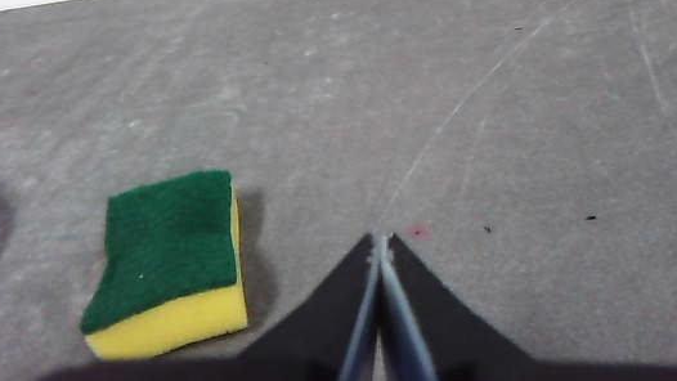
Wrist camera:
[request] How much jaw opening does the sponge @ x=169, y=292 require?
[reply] 6.7 cm
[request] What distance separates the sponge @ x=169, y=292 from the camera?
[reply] 25.6 cm
